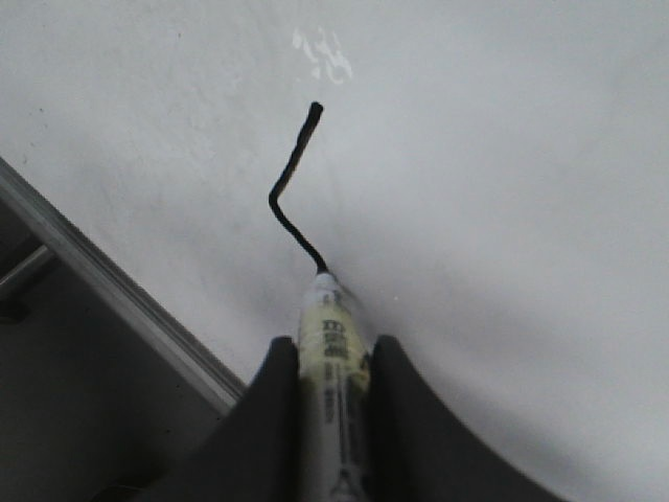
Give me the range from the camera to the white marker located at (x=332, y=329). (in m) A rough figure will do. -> Roughly 0.11 m
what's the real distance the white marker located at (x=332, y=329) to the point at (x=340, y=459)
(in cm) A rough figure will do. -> Roughly 3 cm
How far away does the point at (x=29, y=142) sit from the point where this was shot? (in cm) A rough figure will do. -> Roughly 27 cm
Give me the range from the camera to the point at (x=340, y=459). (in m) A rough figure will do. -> Roughly 0.08 m
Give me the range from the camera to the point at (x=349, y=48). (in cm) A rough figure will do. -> Roughly 17 cm
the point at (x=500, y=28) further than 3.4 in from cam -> Yep
